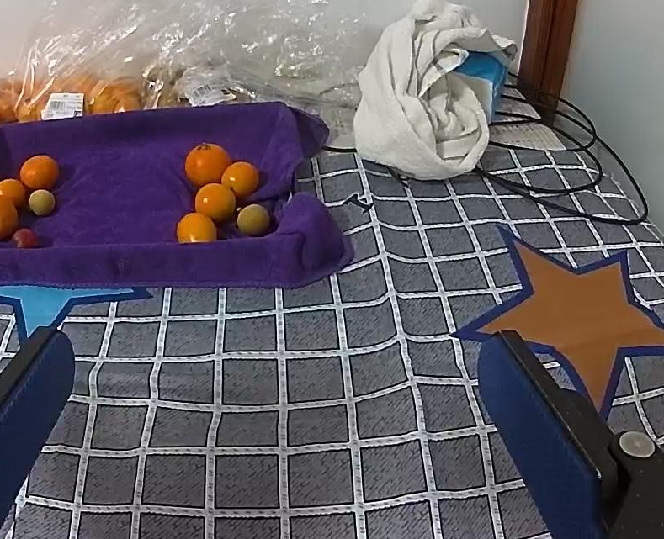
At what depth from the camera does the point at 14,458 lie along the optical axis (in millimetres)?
77

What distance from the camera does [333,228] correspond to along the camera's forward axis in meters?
0.406

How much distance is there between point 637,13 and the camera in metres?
0.469

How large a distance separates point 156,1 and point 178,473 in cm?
52.7

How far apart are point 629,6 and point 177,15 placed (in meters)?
0.552

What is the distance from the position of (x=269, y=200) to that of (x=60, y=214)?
0.199 m

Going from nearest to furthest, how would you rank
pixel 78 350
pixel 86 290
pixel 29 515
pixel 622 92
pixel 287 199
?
pixel 29 515 → pixel 78 350 → pixel 86 290 → pixel 287 199 → pixel 622 92

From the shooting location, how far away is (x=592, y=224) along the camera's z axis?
0.453 metres

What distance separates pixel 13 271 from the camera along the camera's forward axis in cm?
36.4

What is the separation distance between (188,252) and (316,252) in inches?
3.82

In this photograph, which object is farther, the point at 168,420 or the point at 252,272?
the point at 252,272

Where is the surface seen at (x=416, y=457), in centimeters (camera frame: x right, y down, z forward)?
(5.2, 11.4, 29.5)

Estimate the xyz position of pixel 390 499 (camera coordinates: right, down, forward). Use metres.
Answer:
(0.036, 0.134, 0.280)

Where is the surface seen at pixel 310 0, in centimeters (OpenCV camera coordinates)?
(-1.9, -29.3, 51.1)

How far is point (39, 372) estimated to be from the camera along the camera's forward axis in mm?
91

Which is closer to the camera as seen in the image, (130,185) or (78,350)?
(78,350)

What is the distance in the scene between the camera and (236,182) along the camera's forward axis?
0.438 m

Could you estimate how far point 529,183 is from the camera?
1.616ft

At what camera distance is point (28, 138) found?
0.483m

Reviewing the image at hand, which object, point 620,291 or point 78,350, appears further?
point 620,291

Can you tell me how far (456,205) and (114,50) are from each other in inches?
17.38

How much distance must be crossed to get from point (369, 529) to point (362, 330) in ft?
0.474

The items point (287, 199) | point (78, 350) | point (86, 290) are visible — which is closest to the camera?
point (78, 350)
